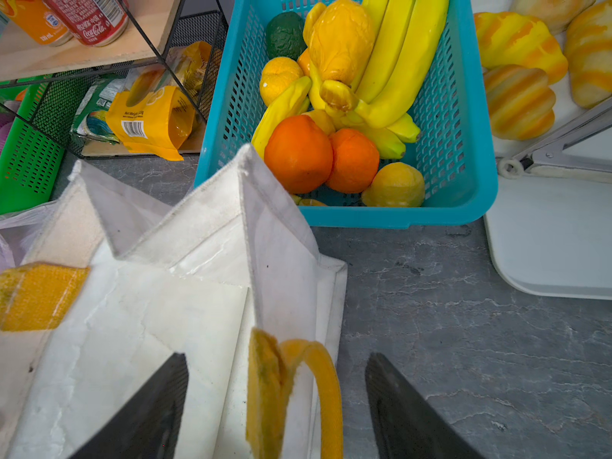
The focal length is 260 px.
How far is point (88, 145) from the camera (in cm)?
47.0
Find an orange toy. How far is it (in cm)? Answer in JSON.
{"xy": [298, 152], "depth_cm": 25.4}
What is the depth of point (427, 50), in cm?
27.3
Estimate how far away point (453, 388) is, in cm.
24.6
